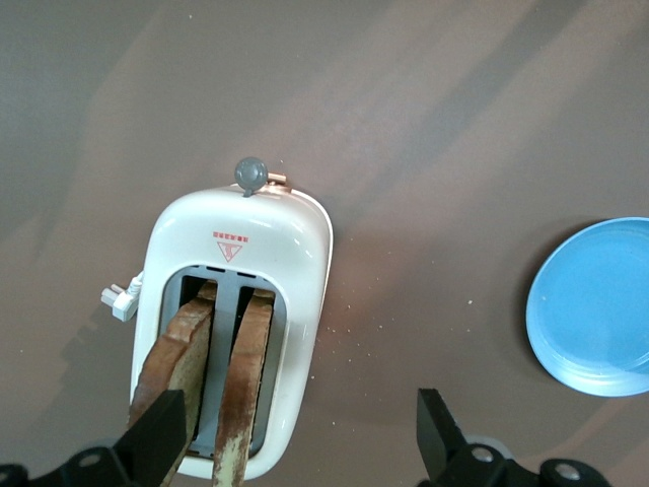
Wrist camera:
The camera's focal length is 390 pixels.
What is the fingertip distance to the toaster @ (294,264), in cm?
About 12 cm
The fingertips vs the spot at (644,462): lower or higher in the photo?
Higher
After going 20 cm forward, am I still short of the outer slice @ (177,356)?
Nope
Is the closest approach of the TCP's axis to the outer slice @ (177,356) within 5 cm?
Nope
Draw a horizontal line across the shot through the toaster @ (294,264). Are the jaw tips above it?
Nope
